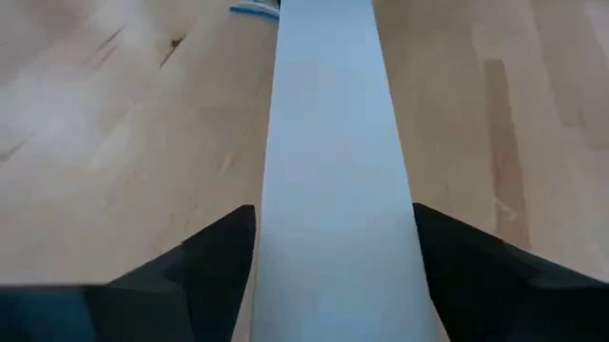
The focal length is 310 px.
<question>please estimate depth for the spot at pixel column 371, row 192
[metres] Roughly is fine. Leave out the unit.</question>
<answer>0.10</answer>
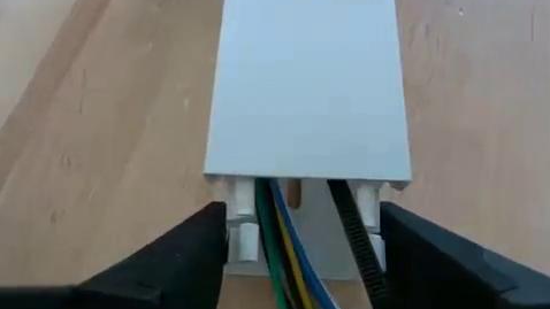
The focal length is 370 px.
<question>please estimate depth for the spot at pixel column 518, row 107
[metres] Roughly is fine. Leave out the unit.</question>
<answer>0.15</answer>
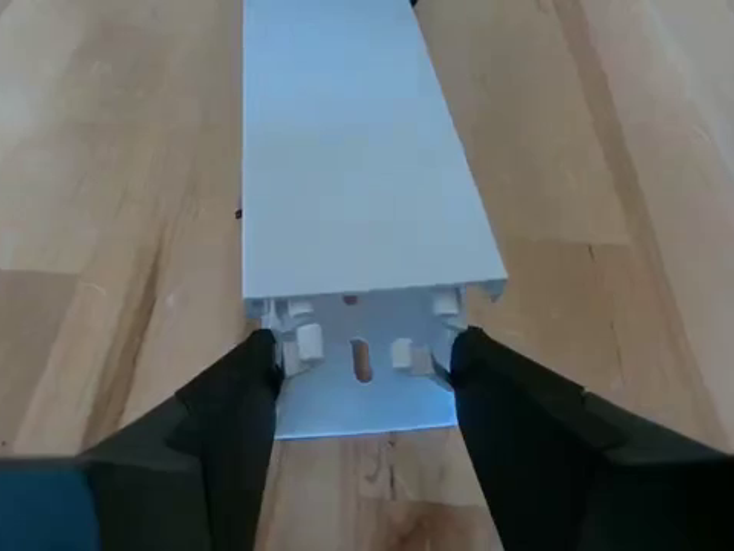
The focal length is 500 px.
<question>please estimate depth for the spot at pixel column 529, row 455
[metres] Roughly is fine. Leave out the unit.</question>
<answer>0.07</answer>
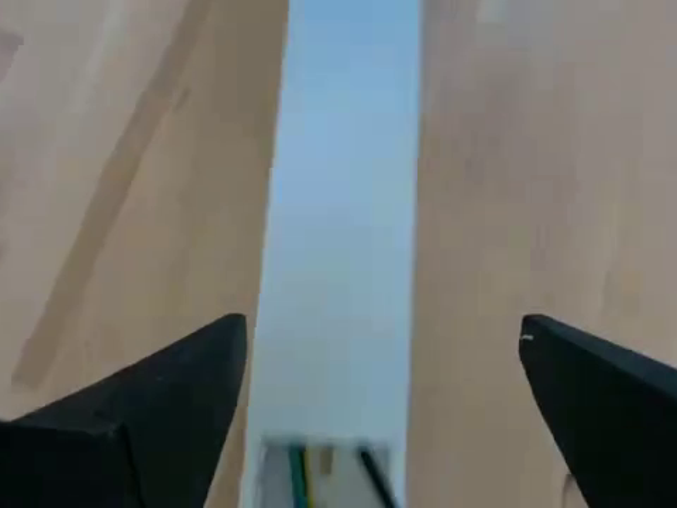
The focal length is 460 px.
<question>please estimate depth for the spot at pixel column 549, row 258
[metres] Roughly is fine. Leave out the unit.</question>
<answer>0.20</answer>
